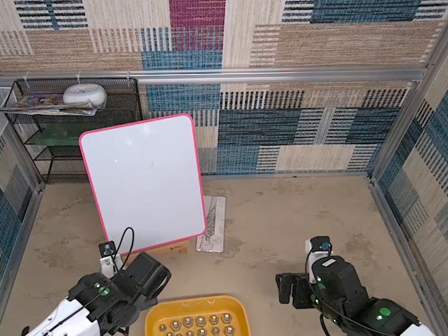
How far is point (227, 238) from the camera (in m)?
1.07
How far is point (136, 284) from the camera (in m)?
0.58
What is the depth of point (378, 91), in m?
1.02
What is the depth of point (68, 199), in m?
1.16
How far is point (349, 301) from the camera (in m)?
0.58
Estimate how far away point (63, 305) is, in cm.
50.4
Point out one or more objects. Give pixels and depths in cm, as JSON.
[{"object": "yellow plastic storage box", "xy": [201, 332], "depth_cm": 87.8}, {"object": "magazine on shelf", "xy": [31, 105], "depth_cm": 92.5}, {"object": "black wire shelf rack", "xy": [50, 115], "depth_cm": 81.6}, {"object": "white ruler package", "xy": [212, 240], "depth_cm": 105.6}, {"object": "white round device", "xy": [90, 94], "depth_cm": 90.1}]
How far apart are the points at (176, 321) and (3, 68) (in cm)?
80.5
